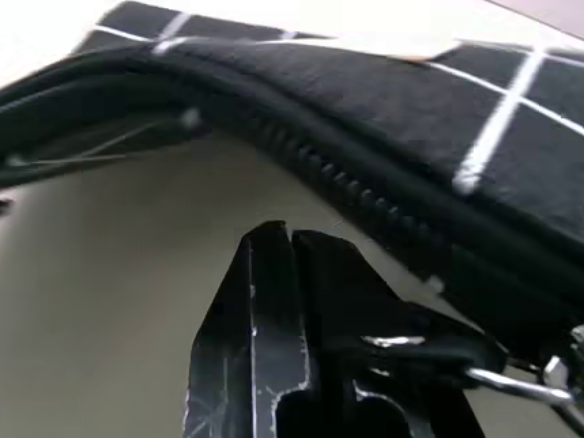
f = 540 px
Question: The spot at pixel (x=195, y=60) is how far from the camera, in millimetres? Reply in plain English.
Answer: The range from the camera to the spot at pixel (x=195, y=60) is 76 millimetres.

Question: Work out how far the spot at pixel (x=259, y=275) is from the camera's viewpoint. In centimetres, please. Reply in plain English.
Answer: The z-distance from the camera to the spot at pixel (x=259, y=275) is 7.5 centimetres.

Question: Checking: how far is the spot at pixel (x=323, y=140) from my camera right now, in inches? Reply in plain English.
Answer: The spot at pixel (x=323, y=140) appears at a camera distance of 2.7 inches.

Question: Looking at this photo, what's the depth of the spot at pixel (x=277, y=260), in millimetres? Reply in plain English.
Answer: From where the picture was taken, the spot at pixel (x=277, y=260) is about 78 millimetres away.

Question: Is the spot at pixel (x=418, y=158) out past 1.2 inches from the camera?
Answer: yes

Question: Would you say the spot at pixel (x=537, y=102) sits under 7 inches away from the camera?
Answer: yes

